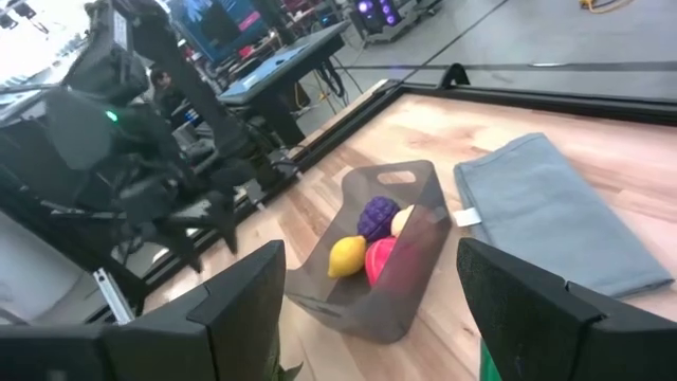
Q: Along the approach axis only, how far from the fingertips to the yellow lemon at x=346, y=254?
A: 26.5 cm.
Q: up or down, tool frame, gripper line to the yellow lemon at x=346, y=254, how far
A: Down 16.0 cm.
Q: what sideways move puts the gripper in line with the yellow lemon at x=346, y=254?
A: Left 0.3 cm.
